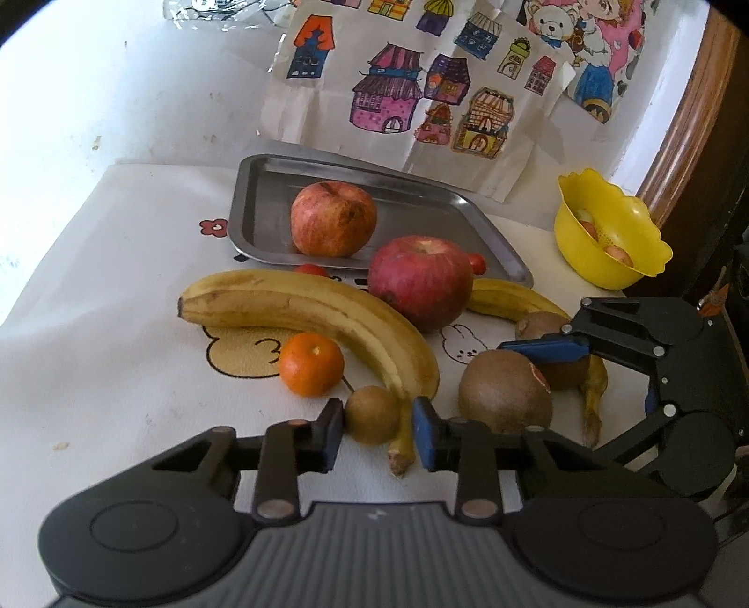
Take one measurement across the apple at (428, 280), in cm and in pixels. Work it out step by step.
Physical size ≈ 6.6 cm
Endpoints: (383, 246), (464, 307)
Apparent size = √((464 - 383)² + (307 - 246)²) = 101 px
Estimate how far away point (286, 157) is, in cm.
36.2
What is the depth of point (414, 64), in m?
0.32
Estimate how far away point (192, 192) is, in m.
0.29
